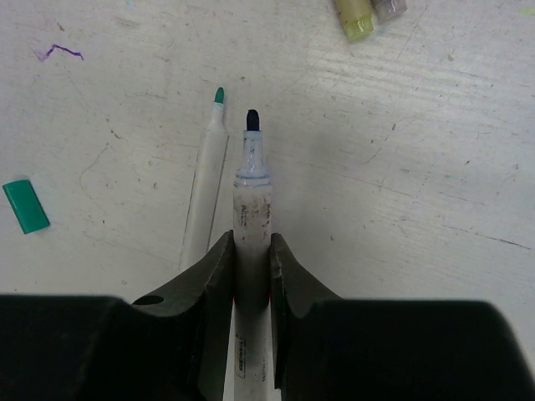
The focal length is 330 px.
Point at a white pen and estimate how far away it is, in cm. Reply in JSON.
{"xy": [211, 158], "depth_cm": 15.3}
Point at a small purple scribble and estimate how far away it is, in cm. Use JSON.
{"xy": [39, 54], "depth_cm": 16.7}
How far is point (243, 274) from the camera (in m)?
0.136
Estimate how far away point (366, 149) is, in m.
0.147
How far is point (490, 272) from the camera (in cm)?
15.0
